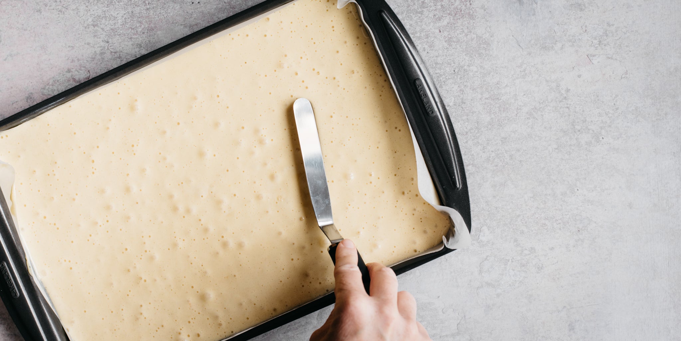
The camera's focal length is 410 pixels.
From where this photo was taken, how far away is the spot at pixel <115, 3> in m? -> Around 0.378 m
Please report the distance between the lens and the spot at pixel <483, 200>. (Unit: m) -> Around 0.407 m
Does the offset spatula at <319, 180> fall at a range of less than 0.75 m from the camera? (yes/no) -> Yes
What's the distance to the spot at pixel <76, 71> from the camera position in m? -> Around 0.377 m
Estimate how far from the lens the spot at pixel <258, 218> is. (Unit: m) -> Around 0.342 m
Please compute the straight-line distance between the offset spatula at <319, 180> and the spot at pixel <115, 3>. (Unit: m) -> Around 0.256 m
